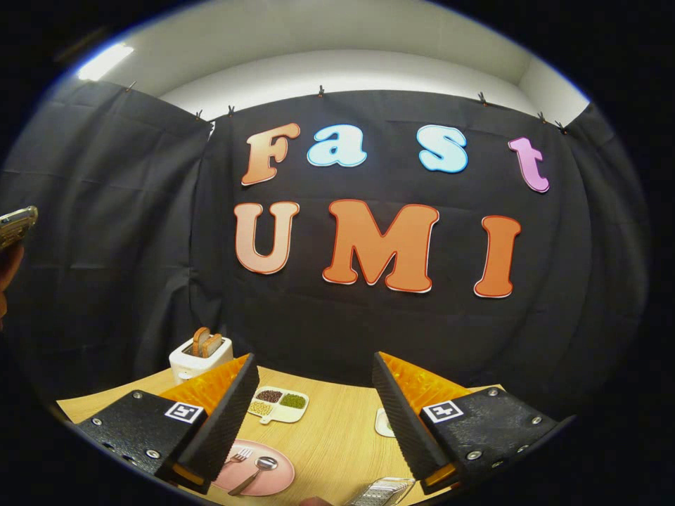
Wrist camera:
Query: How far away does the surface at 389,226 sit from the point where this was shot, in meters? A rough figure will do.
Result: 0.74 m
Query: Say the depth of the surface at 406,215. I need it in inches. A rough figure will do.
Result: 29 in
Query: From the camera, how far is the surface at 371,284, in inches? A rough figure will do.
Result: 30 in
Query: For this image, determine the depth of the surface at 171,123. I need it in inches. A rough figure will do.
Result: 30 in
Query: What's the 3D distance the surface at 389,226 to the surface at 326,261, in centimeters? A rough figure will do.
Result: 26 cm
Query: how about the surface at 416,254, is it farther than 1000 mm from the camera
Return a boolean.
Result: False
